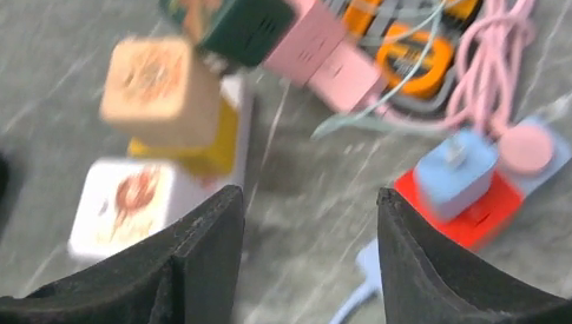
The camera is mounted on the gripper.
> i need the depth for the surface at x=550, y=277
35.6 centimetres.
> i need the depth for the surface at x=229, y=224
12.9 centimetres.
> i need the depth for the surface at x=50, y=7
57.1 centimetres.
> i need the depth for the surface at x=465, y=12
41.8 centimetres.
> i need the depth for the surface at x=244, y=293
41.3 centimetres.
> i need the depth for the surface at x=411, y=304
8.5 centimetres.
